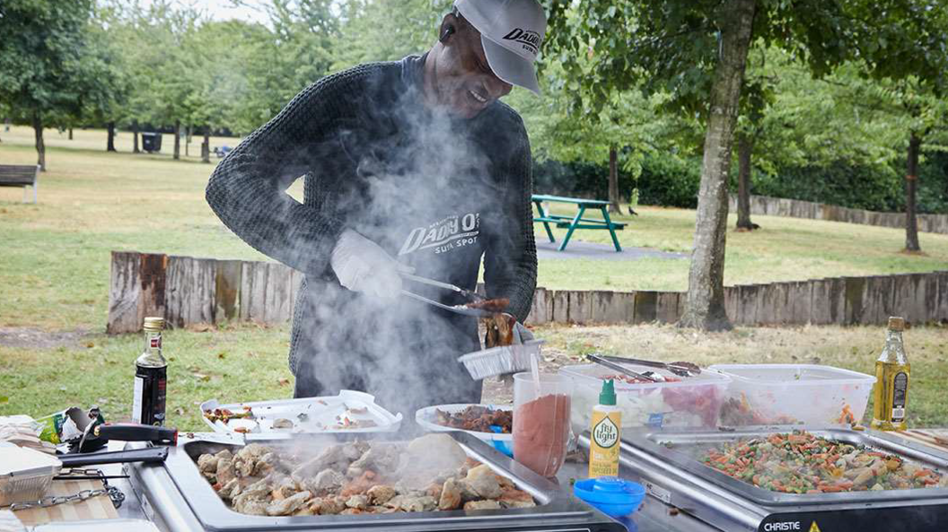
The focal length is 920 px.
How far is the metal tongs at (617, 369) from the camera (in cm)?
239.1
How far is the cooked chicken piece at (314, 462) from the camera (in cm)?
177.2
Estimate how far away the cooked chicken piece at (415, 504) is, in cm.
152.8
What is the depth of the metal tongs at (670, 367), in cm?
247.3
